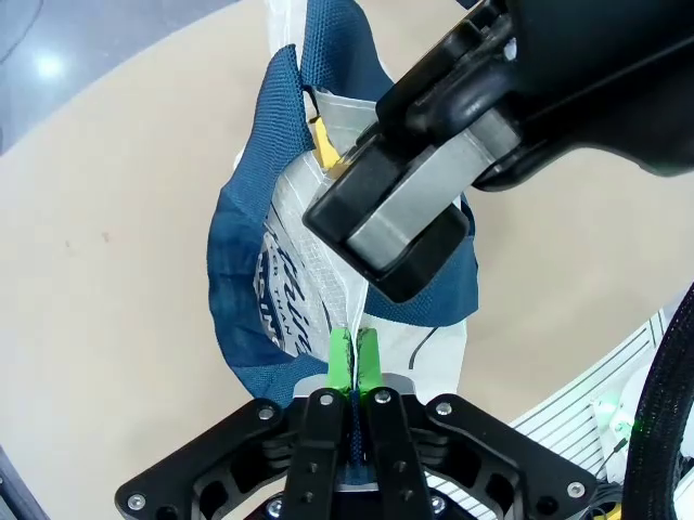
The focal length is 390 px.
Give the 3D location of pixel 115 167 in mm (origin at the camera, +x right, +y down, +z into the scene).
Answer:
(-265, -113, 390)

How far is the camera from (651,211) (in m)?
0.419

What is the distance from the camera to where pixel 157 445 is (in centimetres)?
40.0

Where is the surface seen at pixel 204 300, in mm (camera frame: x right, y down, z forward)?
(-151, 37, 400)

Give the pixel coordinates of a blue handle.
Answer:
[233, 272]

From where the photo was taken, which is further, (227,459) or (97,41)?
(97,41)

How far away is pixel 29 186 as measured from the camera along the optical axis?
383 mm

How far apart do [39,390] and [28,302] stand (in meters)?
0.118

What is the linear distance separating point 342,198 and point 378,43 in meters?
0.398

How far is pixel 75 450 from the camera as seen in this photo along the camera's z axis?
1.295 ft

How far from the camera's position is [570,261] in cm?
41.5

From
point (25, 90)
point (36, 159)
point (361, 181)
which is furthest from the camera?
point (25, 90)

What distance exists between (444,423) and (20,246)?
0.535m

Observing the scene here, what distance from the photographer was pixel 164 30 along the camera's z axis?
1285 millimetres

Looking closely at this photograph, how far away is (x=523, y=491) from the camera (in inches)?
2.88

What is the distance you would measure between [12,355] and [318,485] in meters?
0.551

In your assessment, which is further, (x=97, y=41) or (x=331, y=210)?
(x=97, y=41)

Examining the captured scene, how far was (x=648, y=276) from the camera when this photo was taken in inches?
16.59
